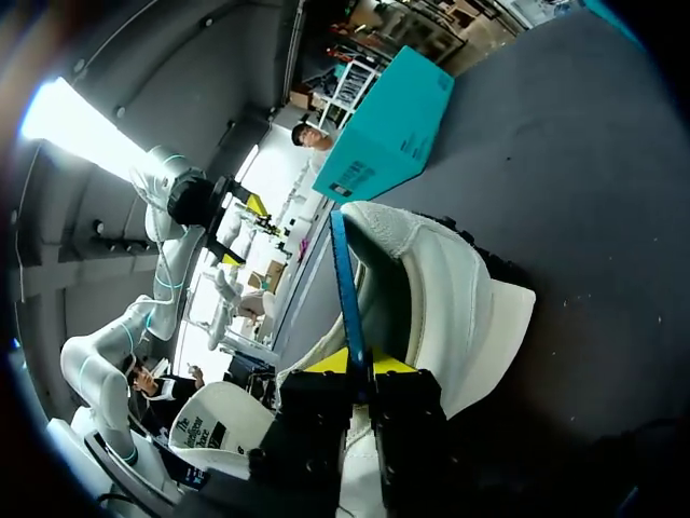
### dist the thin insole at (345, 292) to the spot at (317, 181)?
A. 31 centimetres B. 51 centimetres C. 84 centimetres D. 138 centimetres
B

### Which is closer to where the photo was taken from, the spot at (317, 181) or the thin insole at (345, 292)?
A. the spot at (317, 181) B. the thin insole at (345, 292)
B

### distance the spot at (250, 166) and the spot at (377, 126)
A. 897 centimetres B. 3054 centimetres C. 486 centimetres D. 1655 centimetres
C

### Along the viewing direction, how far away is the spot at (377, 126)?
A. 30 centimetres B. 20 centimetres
A

